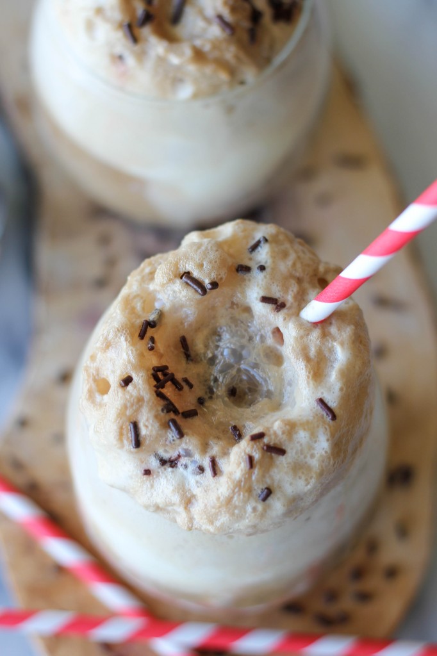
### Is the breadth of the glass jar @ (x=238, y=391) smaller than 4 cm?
no

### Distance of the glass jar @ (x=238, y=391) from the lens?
29.7 cm

